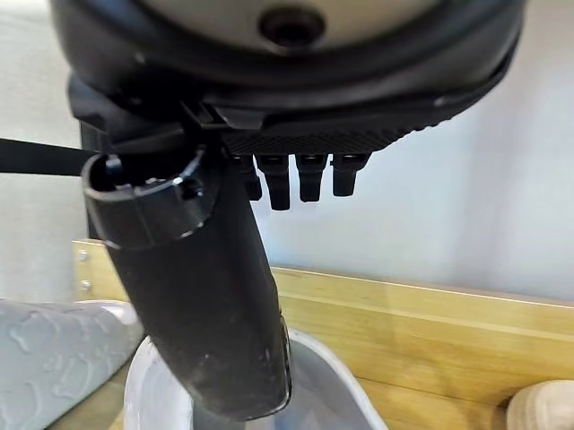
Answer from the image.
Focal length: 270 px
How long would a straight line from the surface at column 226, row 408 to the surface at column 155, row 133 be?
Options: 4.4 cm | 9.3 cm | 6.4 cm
9.3 cm
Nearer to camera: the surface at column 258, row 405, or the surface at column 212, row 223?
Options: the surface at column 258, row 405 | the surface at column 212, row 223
the surface at column 212, row 223
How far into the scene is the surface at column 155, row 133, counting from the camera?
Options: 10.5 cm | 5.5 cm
5.5 cm
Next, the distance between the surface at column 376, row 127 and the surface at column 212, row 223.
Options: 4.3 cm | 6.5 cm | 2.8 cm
4.3 cm
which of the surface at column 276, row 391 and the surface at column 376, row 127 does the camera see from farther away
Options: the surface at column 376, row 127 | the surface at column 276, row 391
the surface at column 276, row 391
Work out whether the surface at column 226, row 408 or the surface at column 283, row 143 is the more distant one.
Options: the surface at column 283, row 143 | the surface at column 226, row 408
the surface at column 226, row 408
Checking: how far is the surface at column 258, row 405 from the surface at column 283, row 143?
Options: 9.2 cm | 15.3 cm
9.2 cm
